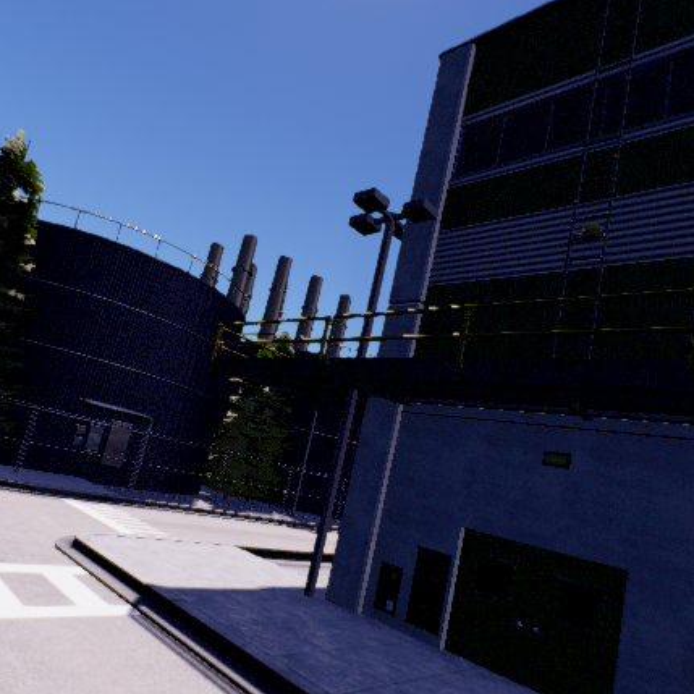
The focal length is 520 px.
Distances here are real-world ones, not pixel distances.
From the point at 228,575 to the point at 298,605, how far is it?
84.3 inches

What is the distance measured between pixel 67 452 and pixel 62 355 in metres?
4.82

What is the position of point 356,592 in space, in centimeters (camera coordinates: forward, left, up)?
(1127, -19, -555)

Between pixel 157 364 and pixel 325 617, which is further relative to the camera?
pixel 157 364

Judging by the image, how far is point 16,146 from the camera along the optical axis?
23.0 metres

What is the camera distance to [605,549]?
8863mm

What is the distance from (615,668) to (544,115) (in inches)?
454

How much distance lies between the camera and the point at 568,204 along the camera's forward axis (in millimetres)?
11596

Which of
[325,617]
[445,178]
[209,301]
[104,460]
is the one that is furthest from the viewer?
[209,301]

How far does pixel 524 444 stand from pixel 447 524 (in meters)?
2.31

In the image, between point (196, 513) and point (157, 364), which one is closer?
point (196, 513)

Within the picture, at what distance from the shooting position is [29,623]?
22.7ft

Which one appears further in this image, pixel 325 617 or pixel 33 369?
pixel 33 369

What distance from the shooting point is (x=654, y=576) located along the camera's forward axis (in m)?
8.33

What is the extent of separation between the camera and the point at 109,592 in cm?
914

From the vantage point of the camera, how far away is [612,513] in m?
9.00

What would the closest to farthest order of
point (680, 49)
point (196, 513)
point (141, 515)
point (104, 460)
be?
point (680, 49) < point (141, 515) < point (196, 513) < point (104, 460)

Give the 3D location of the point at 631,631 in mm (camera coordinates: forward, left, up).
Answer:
(8240, -4475, -4539)

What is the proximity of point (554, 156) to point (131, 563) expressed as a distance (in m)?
12.9

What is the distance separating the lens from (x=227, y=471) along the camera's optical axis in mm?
32313

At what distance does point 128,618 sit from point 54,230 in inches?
928

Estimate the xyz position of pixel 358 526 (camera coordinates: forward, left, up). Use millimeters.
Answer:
(11849, -229, -4227)

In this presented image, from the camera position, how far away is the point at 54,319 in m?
25.0
